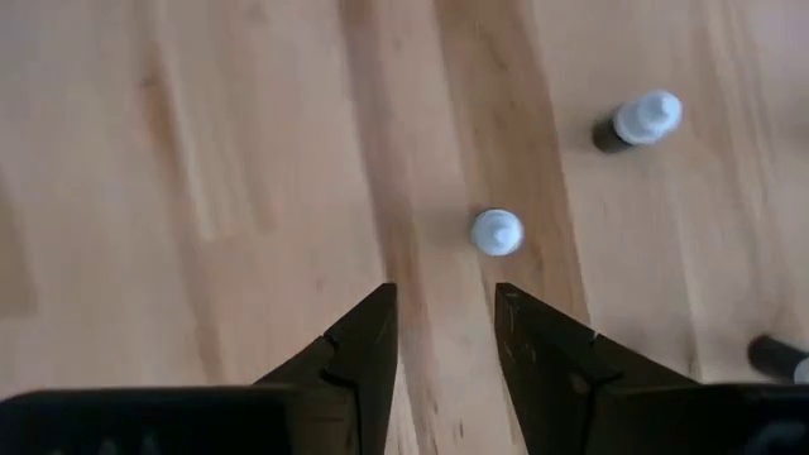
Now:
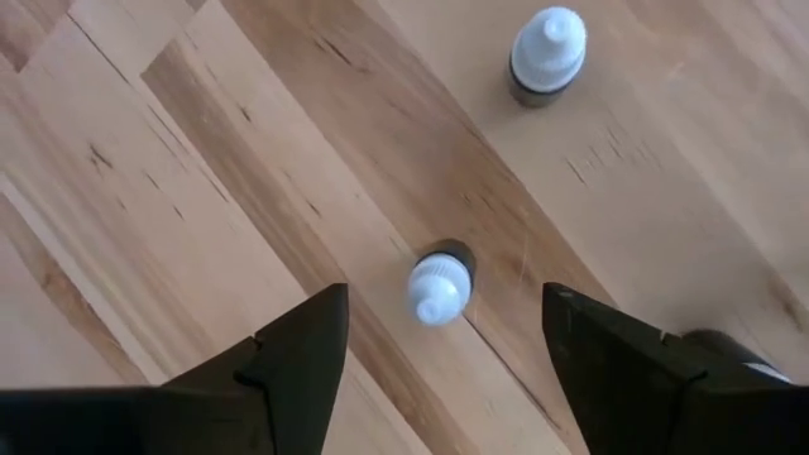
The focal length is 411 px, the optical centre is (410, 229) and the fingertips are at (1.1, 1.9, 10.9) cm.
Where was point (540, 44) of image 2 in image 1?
[652, 109]
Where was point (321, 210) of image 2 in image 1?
[416, 144]
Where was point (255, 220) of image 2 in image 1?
[360, 129]
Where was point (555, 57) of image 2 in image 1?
[655, 121]
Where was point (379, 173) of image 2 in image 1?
[474, 141]
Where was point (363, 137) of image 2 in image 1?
[476, 110]
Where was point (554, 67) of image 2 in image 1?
[649, 127]
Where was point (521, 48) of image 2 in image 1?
[636, 106]
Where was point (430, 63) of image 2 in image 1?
[550, 86]
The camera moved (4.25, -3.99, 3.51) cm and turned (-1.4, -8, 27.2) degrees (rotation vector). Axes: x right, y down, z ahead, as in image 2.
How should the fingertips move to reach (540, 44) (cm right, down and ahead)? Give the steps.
In image 1: (652, 109)
Lens distortion: small
Without the rotation = (652, 109) rotated by (1.4, 8, -27.2) degrees = (642, -34)
Parallax in x = 642 - 540 = 102 px
Pixels from centre = 642 - 410 = 232 px
Depth = (focal length * move right - pixels from centre * move ahead) / parallax = (411 * 4.25 - 232 * 3.51) / 102 = (1746.75 - 814.32) / 102 = 932.43 / 102 = 9.1 cm
Right of the camera = (x - centre x) * depth / focal length = (540 - 410) * 9.1 / 411 = 2.9 cm
Down from the camera = (y - centre y) * depth / focal length = (44 - 229) * 9.1 / 411 = -4.1 cm
Offset = (right, down, depth) - fingertips = (2.9, -4.1, 9.1) - (1.1, 1.9, 10.9) = (1.8, -6.0, -1.8) cm
Would the fingertips close on that exact spot? no
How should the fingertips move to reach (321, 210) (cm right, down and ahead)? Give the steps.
In image 1: (416, 144)
Lens distortion: small
Without the rotation = (416, 144) rotated by (1.4, 8, -27.2) degrees = (429, 127)
Parallax in x = 429 - 321 = 108 px
Pixels from centre = 429 - 410 = 19 px
Depth = (focal length * move right - pixels from centre * move ahead) / parallax = (411 * 4.25 - 19 * 3.51) / 108 = (1746.75 - 66.69) / 108 = 1680.06 / 108 = 15.6 cm
Right of the camera = (x - centre x) * depth / focal length = (321 - 410) * 15.6 / 411 = -3.4 cm
Down from the camera = (y - centre y) * depth / focal length = (210 - 229) * 15.6 / 411 = -0.7 cm
Offset = (right, down, depth) - fingertips = (-3.4, -0.7, 15.6) - (1.1, 1.9, 10.9) = (-4.5, -2.6, 4.7) cm
Would the fingertips close on that exact spot? no
